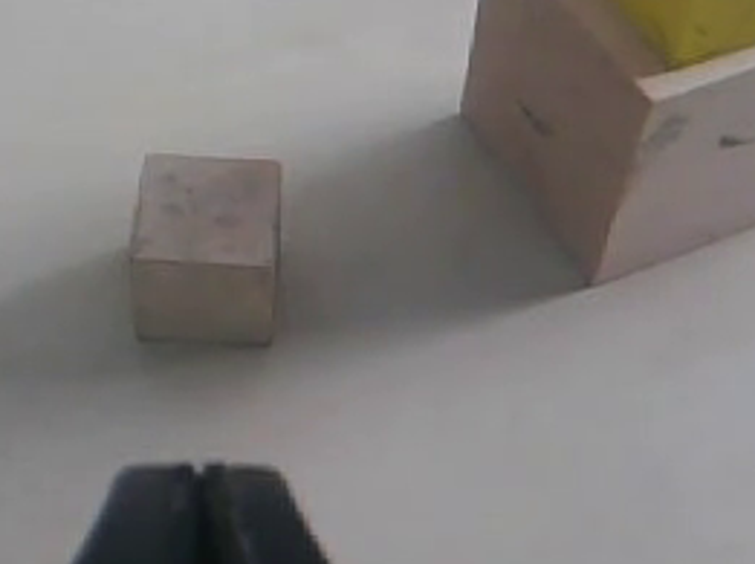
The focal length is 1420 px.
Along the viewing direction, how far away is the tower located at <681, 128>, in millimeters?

Around 377 millimeters.

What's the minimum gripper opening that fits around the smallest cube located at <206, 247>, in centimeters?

I'd put it at 4.0 centimeters.

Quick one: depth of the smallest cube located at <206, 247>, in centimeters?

I'd estimate 38.7 centimeters.

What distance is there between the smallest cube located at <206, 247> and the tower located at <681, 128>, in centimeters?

Approximately 13.0 centimeters.

